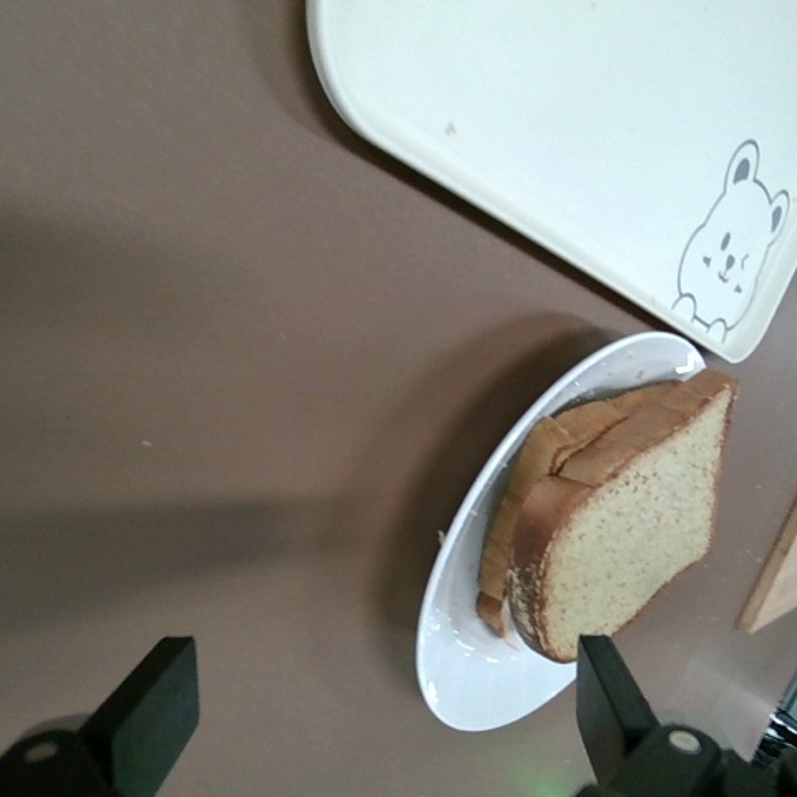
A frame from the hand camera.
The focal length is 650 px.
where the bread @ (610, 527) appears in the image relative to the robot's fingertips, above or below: above
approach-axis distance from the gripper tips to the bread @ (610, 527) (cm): 11.8
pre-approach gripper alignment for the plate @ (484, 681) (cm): right 4.0, down 10.2
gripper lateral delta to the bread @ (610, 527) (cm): right 9.0
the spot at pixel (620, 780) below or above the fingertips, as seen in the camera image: below
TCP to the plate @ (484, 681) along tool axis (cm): 17.4
